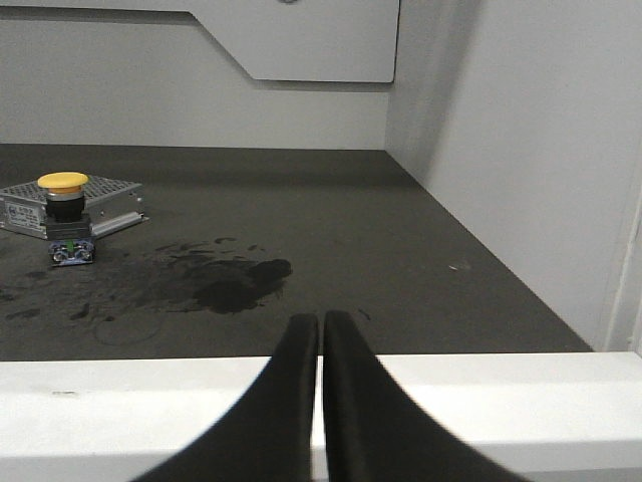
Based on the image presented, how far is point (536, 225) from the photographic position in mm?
416

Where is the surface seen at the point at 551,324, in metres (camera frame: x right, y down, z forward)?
(0.167, 0.072, 0.364)

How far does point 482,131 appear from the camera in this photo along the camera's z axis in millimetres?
525

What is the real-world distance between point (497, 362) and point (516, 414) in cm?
4.5

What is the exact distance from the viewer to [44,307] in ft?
1.210

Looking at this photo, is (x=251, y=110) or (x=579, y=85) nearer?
(x=579, y=85)

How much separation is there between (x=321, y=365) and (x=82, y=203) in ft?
1.247

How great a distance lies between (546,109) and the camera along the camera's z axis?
407mm

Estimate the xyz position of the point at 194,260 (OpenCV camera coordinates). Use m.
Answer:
(-0.116, 0.032, 0.457)

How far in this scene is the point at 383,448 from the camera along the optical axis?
0.066 metres

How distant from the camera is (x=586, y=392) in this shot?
0.256 metres

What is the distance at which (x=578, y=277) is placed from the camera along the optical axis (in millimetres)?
357

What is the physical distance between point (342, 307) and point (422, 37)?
1.762 feet

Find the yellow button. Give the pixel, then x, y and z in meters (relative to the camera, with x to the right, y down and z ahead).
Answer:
[63, 197], at (-0.214, -0.024, 0.417)

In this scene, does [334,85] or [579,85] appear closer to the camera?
[579,85]

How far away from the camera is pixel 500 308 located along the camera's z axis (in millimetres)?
385

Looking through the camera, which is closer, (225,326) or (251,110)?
(225,326)

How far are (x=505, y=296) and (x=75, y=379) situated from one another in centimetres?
31.1
